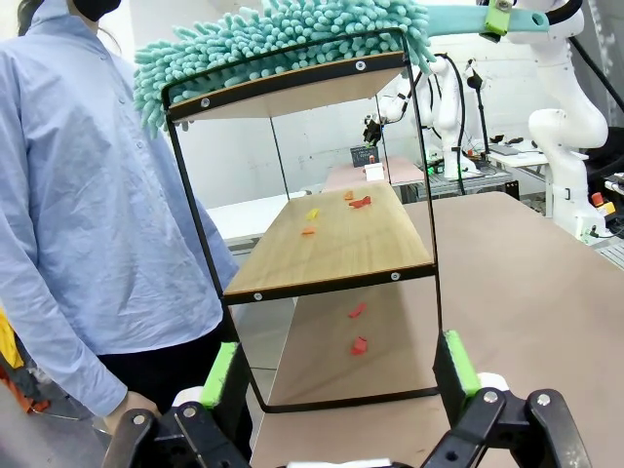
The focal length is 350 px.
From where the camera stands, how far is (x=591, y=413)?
253 mm

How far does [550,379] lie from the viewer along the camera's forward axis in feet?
1.039

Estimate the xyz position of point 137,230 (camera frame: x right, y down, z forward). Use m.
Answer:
(-0.257, -0.030, 0.454)

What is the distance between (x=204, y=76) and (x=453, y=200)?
3.019ft

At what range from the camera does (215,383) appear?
0.107 m

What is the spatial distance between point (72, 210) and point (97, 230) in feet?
0.146

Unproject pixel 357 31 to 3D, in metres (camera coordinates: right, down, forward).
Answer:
(0.029, -0.170, 0.235)

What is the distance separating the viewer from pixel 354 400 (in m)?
0.367

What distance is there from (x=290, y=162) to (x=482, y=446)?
3.540m

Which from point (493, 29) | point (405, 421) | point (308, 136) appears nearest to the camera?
point (493, 29)

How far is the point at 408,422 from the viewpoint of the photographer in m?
0.326

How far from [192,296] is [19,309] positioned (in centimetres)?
27.5

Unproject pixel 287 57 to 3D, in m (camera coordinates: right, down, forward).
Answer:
(-0.026, -0.156, 0.252)

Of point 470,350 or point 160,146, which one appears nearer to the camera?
point 470,350

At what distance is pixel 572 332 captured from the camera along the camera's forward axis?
1.222 feet

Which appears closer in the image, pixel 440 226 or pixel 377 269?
pixel 377 269

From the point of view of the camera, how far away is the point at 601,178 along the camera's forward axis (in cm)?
105.5

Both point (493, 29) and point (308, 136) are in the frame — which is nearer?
point (493, 29)

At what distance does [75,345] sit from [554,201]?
3.742 ft

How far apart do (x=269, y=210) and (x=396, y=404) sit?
1.268m

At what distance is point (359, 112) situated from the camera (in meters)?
3.236

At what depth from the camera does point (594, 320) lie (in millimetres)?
377

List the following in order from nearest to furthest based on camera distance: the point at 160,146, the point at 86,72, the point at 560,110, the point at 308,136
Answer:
the point at 86,72
the point at 160,146
the point at 560,110
the point at 308,136
